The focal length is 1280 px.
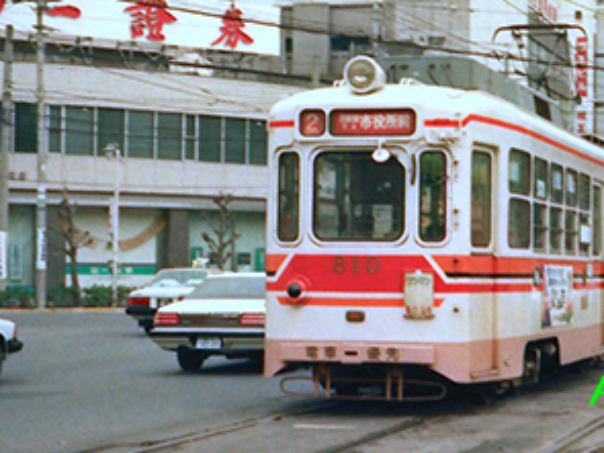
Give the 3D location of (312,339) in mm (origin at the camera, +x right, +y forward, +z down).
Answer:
(110, 13120, 1142)

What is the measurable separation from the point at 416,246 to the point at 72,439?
3.74 meters

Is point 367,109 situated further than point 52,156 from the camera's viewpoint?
No

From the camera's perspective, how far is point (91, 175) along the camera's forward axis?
51805mm

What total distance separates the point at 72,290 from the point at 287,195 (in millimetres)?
34209

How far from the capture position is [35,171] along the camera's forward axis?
5102 centimetres

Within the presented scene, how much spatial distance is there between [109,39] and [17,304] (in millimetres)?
13371

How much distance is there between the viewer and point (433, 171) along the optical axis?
1279 centimetres

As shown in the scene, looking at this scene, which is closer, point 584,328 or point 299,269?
point 299,269

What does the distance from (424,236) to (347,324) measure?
3.92 feet

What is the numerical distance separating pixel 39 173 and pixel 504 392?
29.7m

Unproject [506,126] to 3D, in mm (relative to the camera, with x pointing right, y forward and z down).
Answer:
(2155, 13365, -1057)

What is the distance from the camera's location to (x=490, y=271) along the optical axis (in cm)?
1301

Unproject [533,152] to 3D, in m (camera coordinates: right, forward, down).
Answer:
(2.59, 14.17, -0.82)

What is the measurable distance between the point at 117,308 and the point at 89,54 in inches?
527

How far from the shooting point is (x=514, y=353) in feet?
44.8

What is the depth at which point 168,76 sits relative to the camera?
53.5 meters

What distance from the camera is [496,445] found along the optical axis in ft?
36.7

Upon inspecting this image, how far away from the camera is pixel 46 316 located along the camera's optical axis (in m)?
40.6

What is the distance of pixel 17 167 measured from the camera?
166 feet

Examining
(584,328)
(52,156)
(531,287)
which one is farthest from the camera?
(52,156)

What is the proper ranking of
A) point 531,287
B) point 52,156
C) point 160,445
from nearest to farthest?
point 160,445
point 531,287
point 52,156
